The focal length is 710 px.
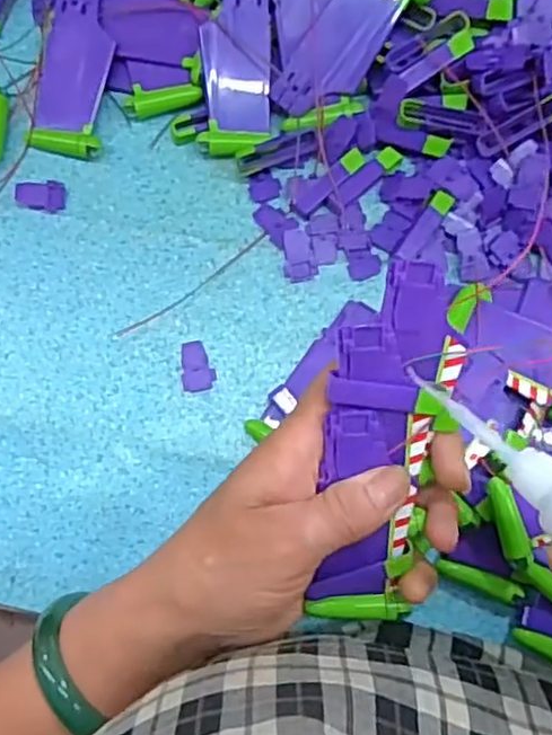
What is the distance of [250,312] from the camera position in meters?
0.380

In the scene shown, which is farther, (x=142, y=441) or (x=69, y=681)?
(x=142, y=441)

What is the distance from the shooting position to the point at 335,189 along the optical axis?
1.250 ft

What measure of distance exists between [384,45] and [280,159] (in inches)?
3.01

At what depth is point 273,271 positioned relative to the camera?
0.383 metres

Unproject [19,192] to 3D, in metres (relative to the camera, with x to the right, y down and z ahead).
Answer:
(-0.140, -0.095, 0.381)

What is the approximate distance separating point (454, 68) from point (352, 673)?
0.290 metres

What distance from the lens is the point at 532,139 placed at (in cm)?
37.1

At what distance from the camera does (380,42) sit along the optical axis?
37.5 centimetres

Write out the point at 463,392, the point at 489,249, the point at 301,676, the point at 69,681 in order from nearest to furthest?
the point at 301,676 < the point at 69,681 < the point at 463,392 < the point at 489,249

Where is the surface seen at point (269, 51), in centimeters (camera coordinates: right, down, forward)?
(-0.5, -16.6, 38.1)

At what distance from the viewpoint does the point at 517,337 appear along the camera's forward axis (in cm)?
35.8

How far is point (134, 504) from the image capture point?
36.3cm

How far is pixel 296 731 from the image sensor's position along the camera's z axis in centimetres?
20.4

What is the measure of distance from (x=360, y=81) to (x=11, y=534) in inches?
11.81

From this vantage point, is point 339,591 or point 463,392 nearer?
point 339,591

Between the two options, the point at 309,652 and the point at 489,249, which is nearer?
the point at 309,652

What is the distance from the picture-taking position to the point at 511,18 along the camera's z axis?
37.4cm

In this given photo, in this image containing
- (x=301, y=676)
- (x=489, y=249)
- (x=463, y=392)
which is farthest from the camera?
(x=489, y=249)

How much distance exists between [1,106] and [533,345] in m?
0.308

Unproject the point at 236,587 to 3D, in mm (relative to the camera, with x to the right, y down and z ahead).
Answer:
(-14, 78, 248)

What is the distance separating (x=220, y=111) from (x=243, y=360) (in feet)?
0.439

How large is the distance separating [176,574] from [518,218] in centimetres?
25.0
